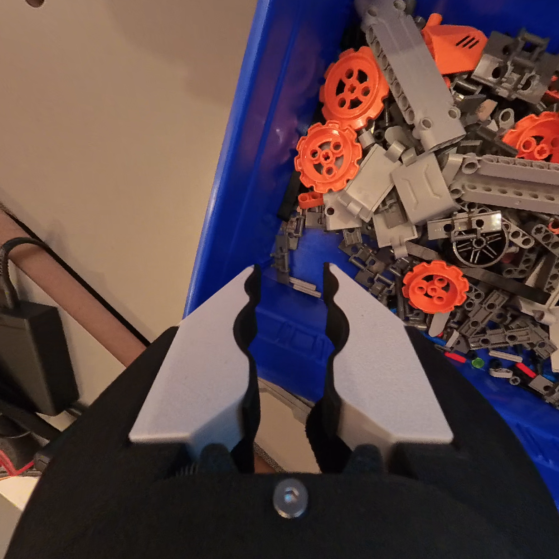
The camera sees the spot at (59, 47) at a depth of 230 mm.
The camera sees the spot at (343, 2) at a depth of 157 mm.
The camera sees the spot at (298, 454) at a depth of 288 mm.
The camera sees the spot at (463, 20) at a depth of 157 mm.
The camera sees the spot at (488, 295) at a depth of 193 mm.
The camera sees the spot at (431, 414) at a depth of 63 mm.
